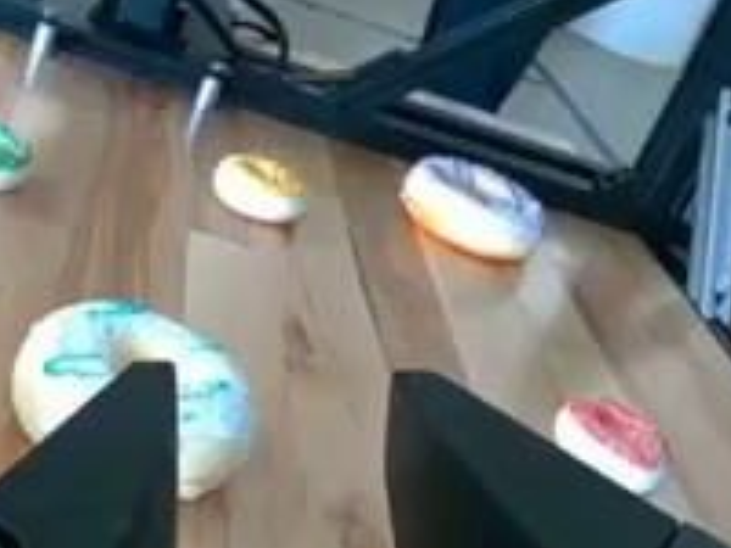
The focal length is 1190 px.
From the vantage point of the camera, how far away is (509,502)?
0.08 metres

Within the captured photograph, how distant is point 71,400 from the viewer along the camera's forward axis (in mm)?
369

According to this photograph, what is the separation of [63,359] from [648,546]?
1.056ft

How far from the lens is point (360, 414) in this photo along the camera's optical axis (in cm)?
48.8

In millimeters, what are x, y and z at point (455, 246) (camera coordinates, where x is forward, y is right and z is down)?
(699, 49, -16)

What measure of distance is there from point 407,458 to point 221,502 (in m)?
0.31

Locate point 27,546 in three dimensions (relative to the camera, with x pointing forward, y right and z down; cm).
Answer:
(6.9, -2.0, 1.6)

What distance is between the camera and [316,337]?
53.1 centimetres

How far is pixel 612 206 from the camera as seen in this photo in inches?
33.15

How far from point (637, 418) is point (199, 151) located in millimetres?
283

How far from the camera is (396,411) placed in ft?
0.35

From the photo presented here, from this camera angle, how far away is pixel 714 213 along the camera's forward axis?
2.542ft

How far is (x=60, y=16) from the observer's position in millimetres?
716

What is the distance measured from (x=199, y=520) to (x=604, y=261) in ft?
1.50

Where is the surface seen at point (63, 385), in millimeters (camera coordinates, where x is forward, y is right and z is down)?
(370, -97, 35)

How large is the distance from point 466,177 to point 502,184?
31mm

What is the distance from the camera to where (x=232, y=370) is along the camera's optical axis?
408 millimetres
